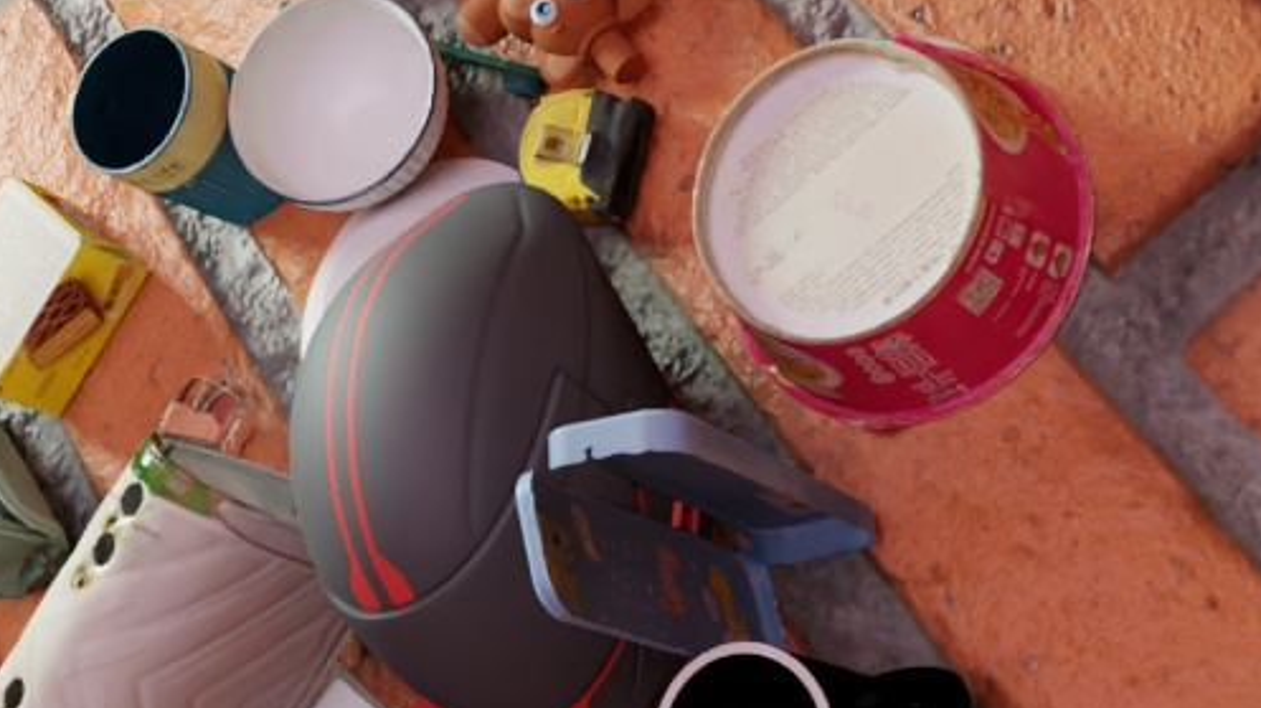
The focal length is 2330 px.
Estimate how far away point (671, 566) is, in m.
0.916
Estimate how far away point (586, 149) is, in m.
1.131
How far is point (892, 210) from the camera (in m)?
0.990
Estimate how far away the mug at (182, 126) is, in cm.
126.8
